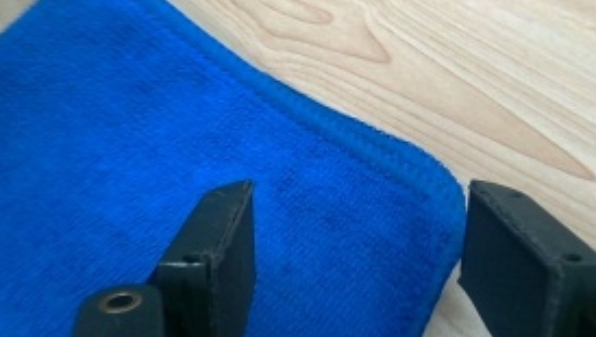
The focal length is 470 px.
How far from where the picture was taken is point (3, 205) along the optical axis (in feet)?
0.39

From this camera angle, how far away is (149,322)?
0.06 metres

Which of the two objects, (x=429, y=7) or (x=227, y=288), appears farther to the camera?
(x=429, y=7)

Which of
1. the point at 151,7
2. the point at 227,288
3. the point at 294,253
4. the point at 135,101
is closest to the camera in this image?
the point at 227,288

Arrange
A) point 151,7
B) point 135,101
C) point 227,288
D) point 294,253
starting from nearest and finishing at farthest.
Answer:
point 227,288 → point 294,253 → point 135,101 → point 151,7

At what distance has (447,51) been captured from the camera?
0.514 ft

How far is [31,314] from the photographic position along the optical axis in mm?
110

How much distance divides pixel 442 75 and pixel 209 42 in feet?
0.25

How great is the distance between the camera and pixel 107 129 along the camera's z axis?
0.422 feet

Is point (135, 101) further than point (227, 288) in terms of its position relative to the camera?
Yes

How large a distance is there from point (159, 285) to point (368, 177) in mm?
73

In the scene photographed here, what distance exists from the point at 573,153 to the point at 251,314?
0.11m

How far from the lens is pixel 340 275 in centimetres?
11.9

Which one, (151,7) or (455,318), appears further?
(151,7)

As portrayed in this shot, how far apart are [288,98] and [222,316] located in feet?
0.25

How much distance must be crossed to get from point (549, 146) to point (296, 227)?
0.08 meters

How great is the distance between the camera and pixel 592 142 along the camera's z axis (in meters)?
0.14

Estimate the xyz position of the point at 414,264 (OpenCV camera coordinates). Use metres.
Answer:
(0.029, 0.024, 0.114)

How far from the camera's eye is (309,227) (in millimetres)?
116

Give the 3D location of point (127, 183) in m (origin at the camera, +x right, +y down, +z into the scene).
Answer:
(-0.042, 0.004, 0.118)

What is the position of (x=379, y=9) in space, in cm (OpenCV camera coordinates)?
(2.9, -5.5, 16.6)

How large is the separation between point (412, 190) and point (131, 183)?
7.0 centimetres

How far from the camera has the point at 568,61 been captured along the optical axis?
0.15 m
